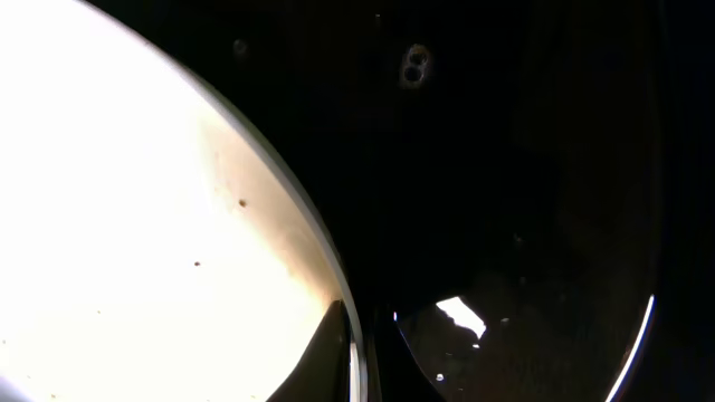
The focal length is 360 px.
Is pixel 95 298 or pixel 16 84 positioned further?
pixel 95 298

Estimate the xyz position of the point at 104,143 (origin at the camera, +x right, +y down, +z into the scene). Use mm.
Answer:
(-69, -16, 100)

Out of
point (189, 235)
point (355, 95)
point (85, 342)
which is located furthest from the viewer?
point (85, 342)

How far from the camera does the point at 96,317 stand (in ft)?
0.412

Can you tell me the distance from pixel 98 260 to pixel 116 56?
6.5cm

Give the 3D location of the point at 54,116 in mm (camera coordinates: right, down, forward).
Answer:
(-83, -23, 100)

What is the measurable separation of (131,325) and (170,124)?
0.075 metres

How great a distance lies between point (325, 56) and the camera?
0.081m

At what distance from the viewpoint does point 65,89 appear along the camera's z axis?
96 mm

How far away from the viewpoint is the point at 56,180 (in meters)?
0.107

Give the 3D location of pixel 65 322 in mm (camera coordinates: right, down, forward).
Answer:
(-104, 44, 130)

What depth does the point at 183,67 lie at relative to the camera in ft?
0.292

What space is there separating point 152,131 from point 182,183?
0.016m

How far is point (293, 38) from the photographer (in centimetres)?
8.1

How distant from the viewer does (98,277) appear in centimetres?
11.8

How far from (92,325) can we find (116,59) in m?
0.094

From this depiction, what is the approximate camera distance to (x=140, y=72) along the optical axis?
91 mm

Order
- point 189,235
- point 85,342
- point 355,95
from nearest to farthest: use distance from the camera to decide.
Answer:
point 355,95
point 189,235
point 85,342

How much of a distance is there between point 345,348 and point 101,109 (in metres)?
0.089

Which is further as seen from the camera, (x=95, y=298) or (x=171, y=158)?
(x=95, y=298)

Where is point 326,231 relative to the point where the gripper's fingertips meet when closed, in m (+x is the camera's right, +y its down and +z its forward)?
(-0.007, -0.026, 0.001)

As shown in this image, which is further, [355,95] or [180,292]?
[180,292]

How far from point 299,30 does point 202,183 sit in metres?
0.048

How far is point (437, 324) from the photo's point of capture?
98 mm

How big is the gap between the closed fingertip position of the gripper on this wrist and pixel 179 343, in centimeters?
6.6

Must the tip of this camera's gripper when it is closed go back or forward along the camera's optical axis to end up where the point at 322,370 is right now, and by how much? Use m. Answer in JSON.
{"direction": "back", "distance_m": 0.035}

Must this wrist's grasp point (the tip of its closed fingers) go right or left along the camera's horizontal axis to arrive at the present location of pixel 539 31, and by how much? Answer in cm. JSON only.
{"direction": "right", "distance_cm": 3.6}
